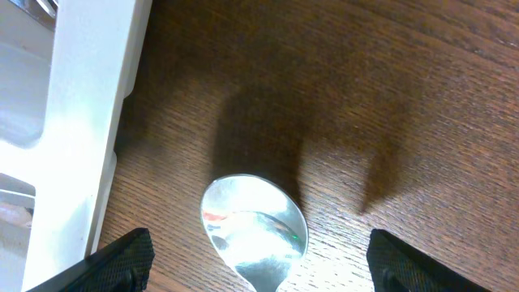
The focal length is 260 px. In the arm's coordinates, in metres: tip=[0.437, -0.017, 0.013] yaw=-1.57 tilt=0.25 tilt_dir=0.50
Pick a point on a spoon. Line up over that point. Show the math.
Spoon: at (255, 226)
Spot straight below the gripper: (260, 223)
Error right in the image ≈ -0.002 m
Error up in the image ≈ -0.002 m
Image right, in the arm's axes = (cos(yaw), sin(yaw)) = (cos(-1.57), sin(-1.57)) = (0.001, -1.000)
Image up, in the arm's axes = (-sin(yaw), cos(yaw)) = (1.000, 0.001)
Move = error right * image right + error up * image up = -0.002 * (0.001, -1.000) + (-0.002) * (1.000, 0.001) = (-0.002, 0.002) m
Goal = tip + move = (0.437, -0.017) + (-0.002, 0.002) = (0.435, -0.015) m
Length of the move = sqrt((-0.002)^2 + 0.002^2) = 0.003 m
Lined up to begin with (within 0.02 m)? 0.003 < 0.02, so yes
